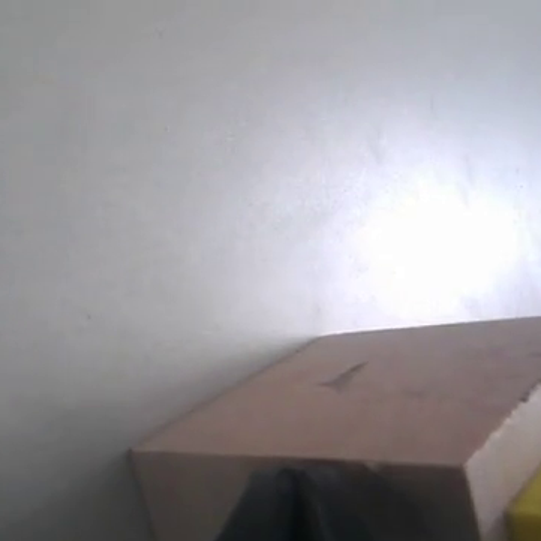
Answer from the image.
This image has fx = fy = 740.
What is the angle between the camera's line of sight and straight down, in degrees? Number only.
50

